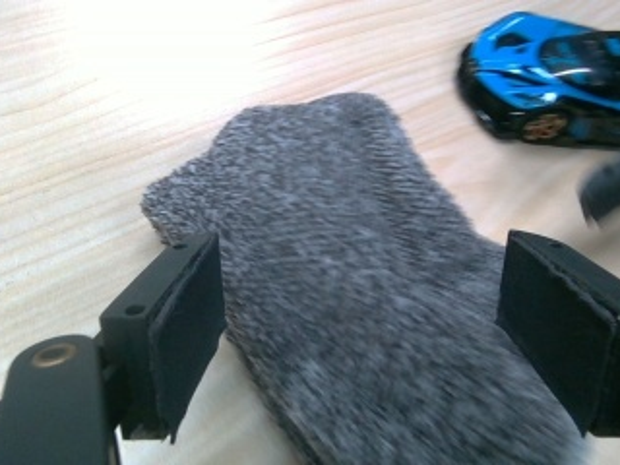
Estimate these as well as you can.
From where this photo was taken, how far away is the blue toy car @ (588, 74) (mm)?
191 mm.

what's the real distance the blue toy car @ (588, 74) to the sock @ (338, 223)
Use mm.
156 mm.

which of point (473, 61) and the sock @ (338, 223) does the camera see from farther away
Point (473, 61).

In this picture, how far from the camera is point (353, 425) (mm)?
97 mm.

I need the actual distance from point (55, 305) to point (291, 148), not the on-screen one. Use mm.
89 mm.

I'm trying to tell which is farther from the camera, point (198, 208) or point (537, 297).
Point (198, 208).

Estimate the camera's range to point (55, 305). Use mm.
133 mm.

